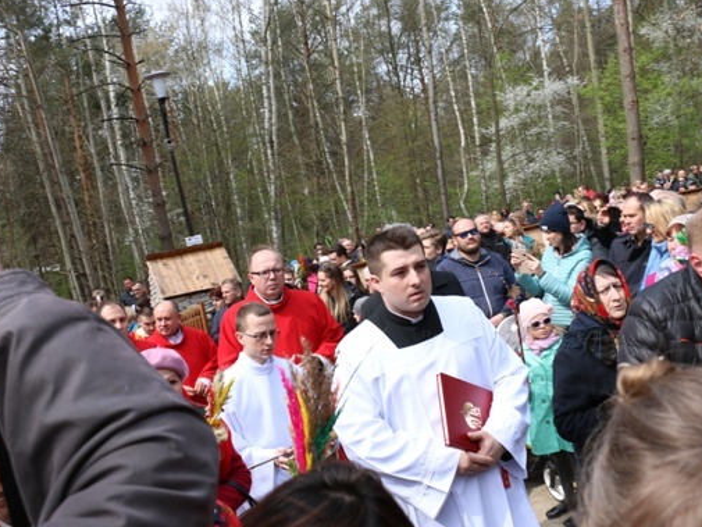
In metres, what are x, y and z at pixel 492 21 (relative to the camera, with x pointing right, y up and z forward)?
(4.91, 8.38, 27.60)

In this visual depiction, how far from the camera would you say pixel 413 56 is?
112 ft

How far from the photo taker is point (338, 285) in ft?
29.6

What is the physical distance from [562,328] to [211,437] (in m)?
5.78

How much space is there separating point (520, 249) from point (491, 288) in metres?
0.54

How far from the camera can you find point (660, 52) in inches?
1334

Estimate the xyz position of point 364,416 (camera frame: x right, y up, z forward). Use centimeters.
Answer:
(7, -73, 380)

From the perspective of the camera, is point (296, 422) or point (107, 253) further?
point (107, 253)

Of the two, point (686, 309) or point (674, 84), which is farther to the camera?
point (674, 84)

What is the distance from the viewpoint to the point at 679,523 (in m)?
1.11

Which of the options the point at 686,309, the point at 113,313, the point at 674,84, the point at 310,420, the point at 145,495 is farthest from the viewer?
the point at 674,84

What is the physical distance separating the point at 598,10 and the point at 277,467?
132 feet

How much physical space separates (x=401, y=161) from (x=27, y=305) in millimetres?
33009

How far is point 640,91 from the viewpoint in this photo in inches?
1380

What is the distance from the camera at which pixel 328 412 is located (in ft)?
9.85

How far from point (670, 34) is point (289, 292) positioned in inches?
1250

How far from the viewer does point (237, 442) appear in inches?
176

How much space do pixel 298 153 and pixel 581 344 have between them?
2819 cm

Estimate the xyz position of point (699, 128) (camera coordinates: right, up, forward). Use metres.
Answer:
(14.91, 5.77, 34.41)

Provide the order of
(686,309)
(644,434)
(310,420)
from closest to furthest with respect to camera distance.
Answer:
(644,434) → (310,420) → (686,309)

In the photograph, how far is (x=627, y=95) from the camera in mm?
14383

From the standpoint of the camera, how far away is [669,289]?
12.1 feet

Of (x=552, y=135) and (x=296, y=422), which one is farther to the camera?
(x=552, y=135)
